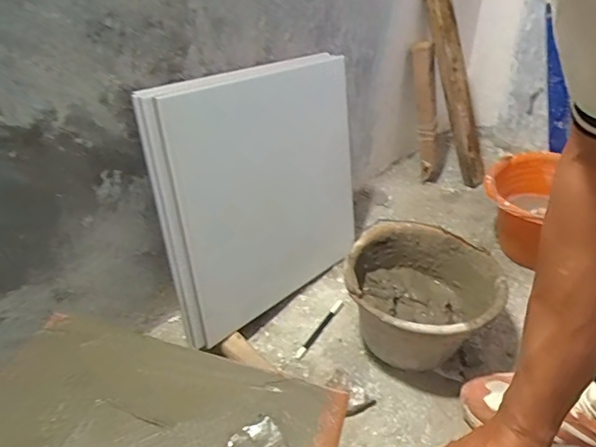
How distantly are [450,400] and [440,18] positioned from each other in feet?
2.640

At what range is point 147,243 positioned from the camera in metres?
0.781

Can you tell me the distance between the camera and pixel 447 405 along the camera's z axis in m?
0.754

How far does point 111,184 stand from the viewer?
68.0 cm

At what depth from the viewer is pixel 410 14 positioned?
1.054 meters

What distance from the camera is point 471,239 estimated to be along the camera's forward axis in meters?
1.100

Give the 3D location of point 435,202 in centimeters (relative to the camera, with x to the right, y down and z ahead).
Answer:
(35.3, -5.3, 123.0)

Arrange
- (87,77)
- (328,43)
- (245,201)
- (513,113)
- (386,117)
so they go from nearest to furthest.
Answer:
(87,77), (245,201), (328,43), (386,117), (513,113)

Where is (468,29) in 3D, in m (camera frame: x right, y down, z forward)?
(0.459, -0.523, 1.294)

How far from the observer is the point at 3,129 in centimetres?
53.9

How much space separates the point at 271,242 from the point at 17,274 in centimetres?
40.4

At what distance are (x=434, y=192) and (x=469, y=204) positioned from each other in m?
0.097

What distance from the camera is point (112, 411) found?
0.530m

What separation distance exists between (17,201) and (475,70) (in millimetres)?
1201

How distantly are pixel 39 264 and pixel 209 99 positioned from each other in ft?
1.076

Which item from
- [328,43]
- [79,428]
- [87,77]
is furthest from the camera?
[328,43]

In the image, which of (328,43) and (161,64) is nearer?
(161,64)

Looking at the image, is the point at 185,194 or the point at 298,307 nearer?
the point at 185,194

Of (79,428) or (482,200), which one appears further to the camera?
(482,200)

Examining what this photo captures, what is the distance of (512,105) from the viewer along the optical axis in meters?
1.338

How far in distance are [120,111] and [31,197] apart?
0.159 metres

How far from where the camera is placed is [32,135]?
0.576 meters

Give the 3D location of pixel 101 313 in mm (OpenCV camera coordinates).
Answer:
(-318, 145, 774)
